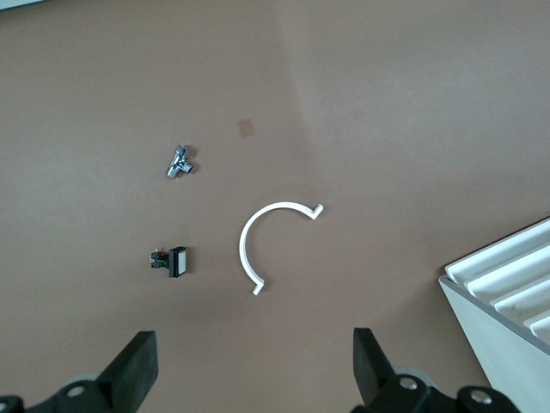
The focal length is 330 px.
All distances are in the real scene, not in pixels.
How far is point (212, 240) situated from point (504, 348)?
475 millimetres

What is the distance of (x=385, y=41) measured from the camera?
1.844 feet

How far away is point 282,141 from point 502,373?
51.6 centimetres

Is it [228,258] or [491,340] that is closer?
[491,340]

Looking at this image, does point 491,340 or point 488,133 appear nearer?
point 491,340

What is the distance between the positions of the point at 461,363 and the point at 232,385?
0.430m

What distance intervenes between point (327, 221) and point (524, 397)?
0.381 m

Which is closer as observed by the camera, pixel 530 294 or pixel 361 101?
pixel 530 294

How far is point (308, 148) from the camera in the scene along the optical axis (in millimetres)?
585

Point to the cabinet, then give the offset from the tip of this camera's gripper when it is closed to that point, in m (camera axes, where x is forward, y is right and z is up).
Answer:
[507,285], offset (0.344, 0.364, -0.053)

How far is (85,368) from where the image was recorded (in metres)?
0.641

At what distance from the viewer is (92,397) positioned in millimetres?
100

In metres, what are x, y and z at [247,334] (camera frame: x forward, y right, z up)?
(0.622, -0.057, -0.232)

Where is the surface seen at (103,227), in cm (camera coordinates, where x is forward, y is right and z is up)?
(61.3, -32.3, -3.2)

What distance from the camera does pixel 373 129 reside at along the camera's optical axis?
577 millimetres

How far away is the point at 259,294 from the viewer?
0.614 metres

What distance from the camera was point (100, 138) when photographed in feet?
1.959

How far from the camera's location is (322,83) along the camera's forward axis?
22.54 inches
